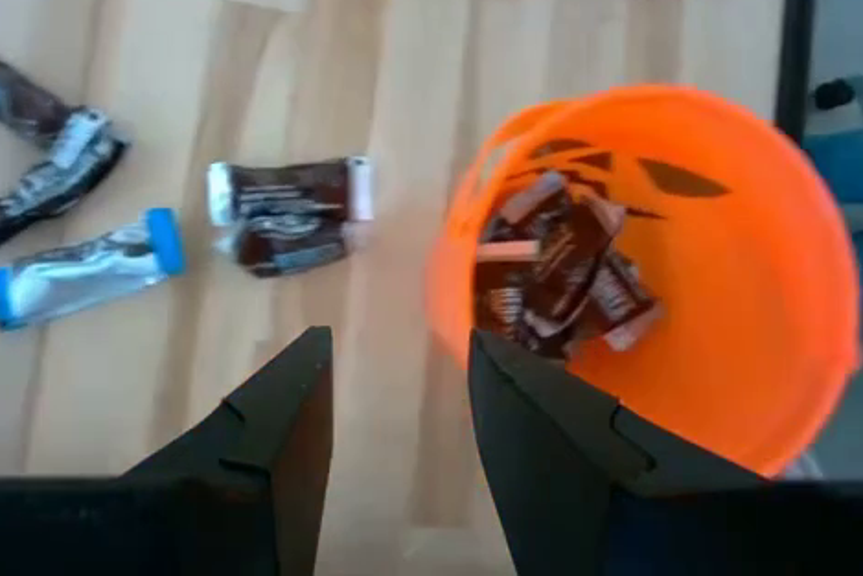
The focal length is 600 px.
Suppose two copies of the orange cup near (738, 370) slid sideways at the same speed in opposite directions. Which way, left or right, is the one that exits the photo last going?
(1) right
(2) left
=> (2) left
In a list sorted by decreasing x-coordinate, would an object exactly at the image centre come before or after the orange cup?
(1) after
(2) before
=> (1) after
